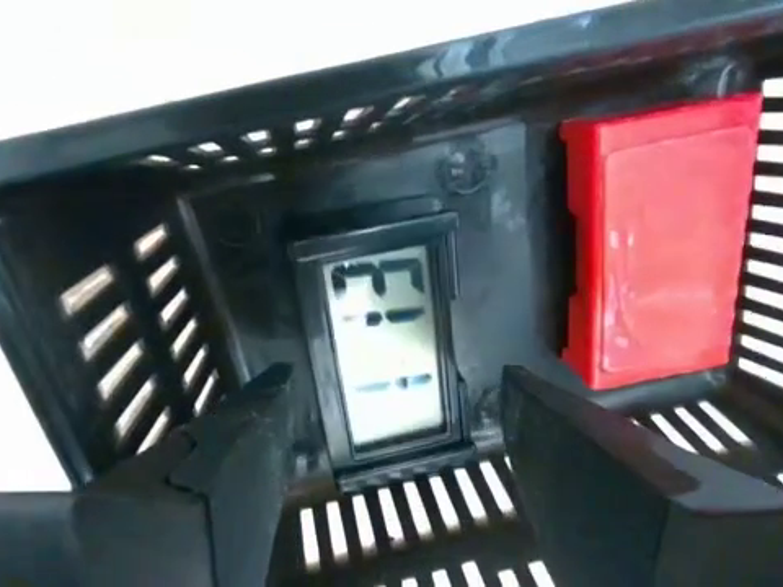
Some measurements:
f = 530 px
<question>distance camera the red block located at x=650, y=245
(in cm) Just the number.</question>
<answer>11.3</answer>
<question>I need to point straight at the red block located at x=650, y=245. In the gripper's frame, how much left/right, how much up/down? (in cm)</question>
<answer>5.4 right, then 2.7 up</answer>
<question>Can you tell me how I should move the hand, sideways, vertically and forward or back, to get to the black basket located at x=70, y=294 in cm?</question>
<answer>4.9 left, then 3.1 up, then 2.7 back</answer>
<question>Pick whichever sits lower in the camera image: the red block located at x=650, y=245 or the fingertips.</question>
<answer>the fingertips</answer>
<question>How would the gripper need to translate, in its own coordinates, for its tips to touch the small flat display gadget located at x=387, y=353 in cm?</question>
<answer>0.2 left, then 0.2 up, then 1.2 forward</answer>
